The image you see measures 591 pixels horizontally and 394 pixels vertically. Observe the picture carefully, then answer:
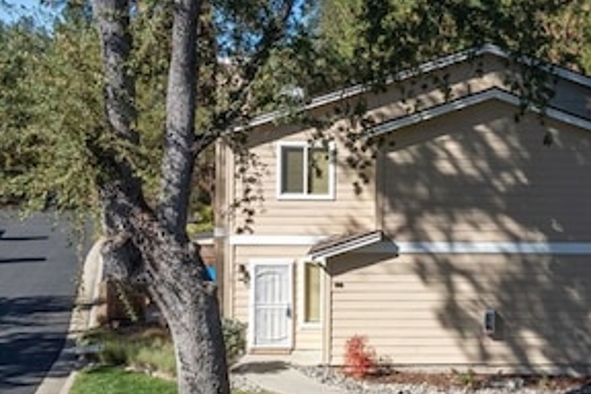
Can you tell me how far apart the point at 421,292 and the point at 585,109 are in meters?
5.69

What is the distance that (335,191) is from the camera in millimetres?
19857

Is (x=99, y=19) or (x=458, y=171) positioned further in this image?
(x=458, y=171)

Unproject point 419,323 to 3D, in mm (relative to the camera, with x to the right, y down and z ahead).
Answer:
(2479, 2501, 18599)

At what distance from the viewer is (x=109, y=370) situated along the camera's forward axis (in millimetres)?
16363

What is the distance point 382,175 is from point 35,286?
11.9 metres

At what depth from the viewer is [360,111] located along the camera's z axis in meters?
11.8

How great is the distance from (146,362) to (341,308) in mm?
4087

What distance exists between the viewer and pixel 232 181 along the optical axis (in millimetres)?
20233

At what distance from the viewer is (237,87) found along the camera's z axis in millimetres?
11574

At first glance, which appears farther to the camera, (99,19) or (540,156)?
(540,156)

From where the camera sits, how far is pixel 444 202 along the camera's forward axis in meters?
18.6

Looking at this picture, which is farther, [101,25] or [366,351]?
[366,351]

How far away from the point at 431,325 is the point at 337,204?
327cm

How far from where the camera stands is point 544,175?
18611 mm

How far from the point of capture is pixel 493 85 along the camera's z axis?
20368 mm

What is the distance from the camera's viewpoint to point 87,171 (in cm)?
1051

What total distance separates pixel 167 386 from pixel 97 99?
5.40m

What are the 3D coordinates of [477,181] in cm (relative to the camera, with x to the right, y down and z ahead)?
(367, -32, 1863)

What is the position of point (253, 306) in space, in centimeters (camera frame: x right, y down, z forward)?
(-89, 232, 1991)

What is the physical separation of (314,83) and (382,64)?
965 mm
